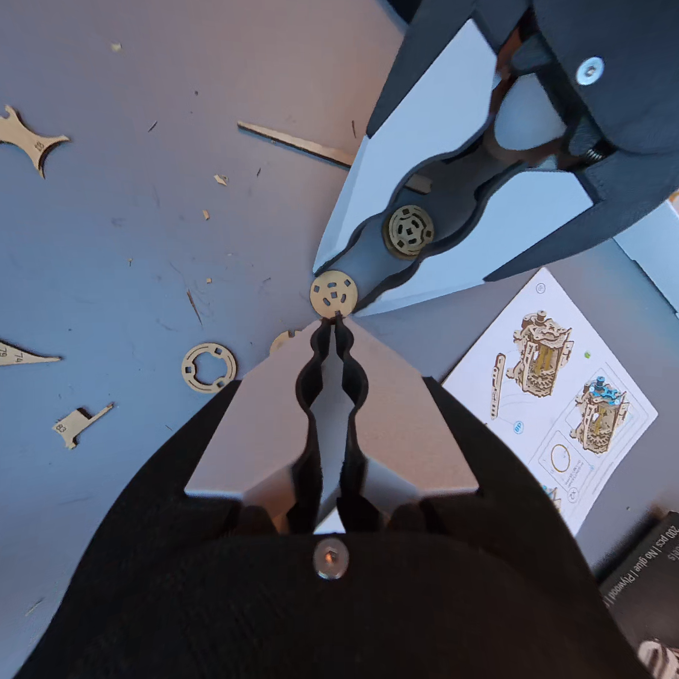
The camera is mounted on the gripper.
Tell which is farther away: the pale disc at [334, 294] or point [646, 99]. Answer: pale disc at [334, 294]
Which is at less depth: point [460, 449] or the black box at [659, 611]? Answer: point [460, 449]
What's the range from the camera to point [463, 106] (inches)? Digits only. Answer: 3.9
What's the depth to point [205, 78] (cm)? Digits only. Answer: 14.7
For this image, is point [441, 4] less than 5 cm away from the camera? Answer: no
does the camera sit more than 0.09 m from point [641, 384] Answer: yes
